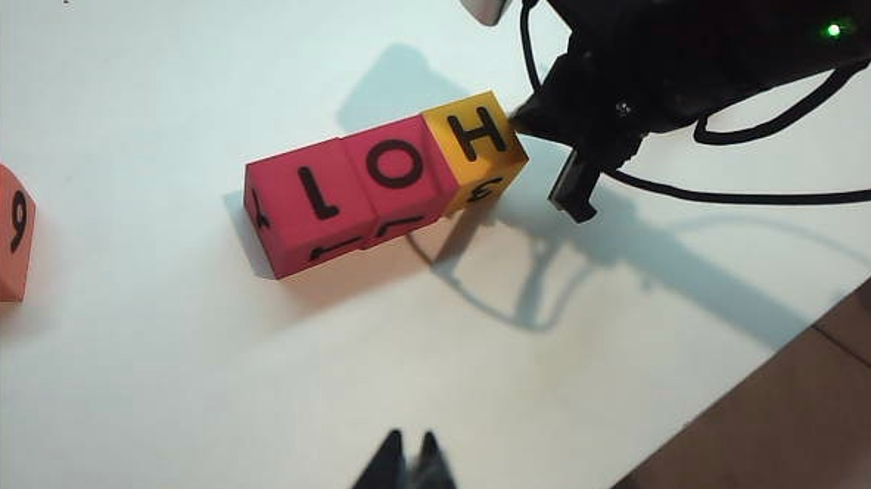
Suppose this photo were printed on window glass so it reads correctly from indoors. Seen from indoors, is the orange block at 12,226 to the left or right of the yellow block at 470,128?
left

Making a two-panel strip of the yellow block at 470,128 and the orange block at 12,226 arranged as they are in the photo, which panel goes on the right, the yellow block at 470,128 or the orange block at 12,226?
the yellow block

